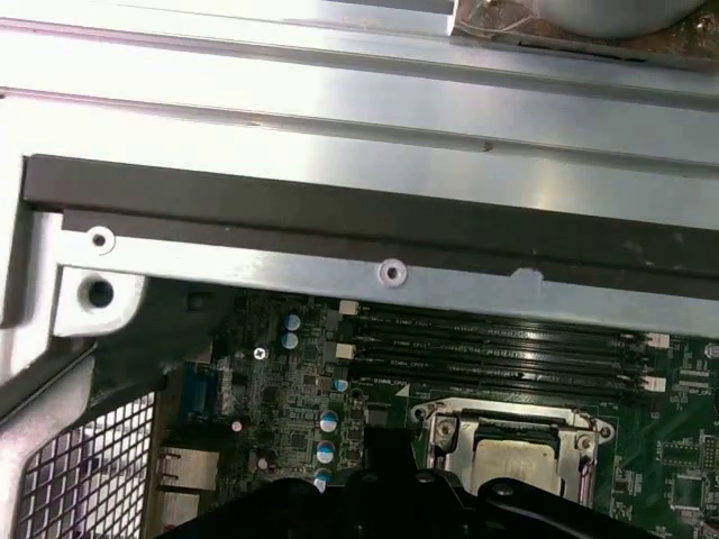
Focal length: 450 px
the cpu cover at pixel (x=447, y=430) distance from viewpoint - 21.6 centimetres
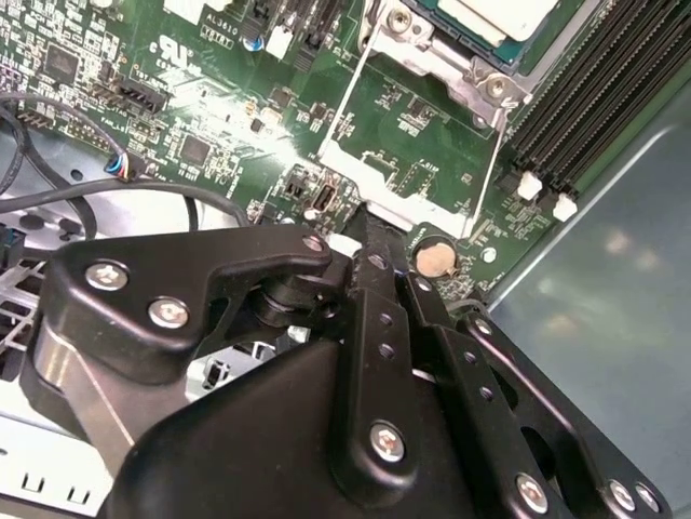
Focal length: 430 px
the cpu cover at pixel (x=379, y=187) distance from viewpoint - 19.5 centimetres
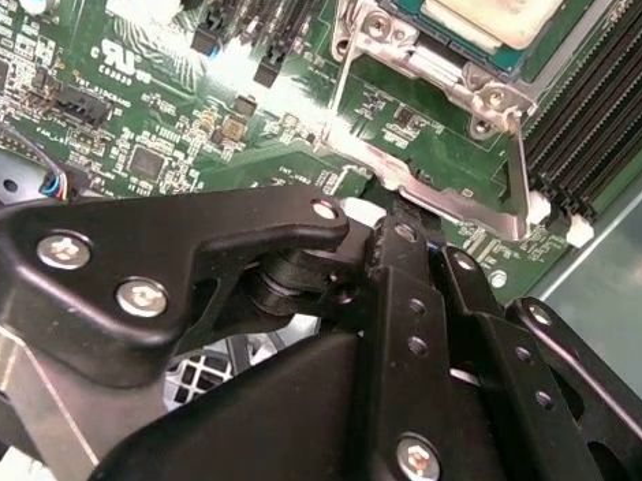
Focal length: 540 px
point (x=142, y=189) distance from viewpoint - 21.4 centimetres
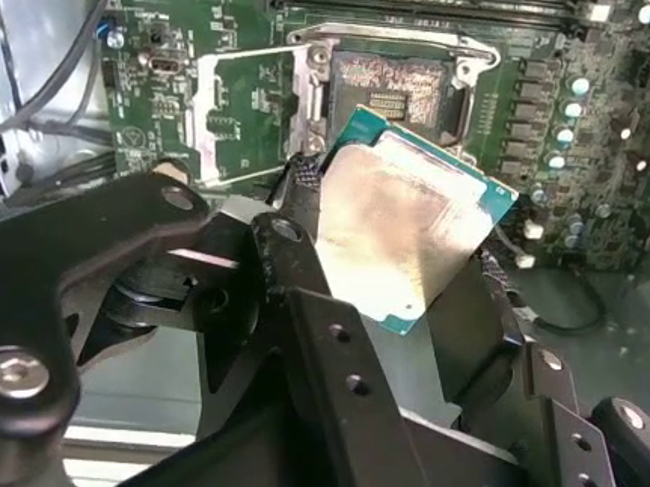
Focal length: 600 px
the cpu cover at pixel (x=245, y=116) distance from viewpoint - 31.4 centimetres
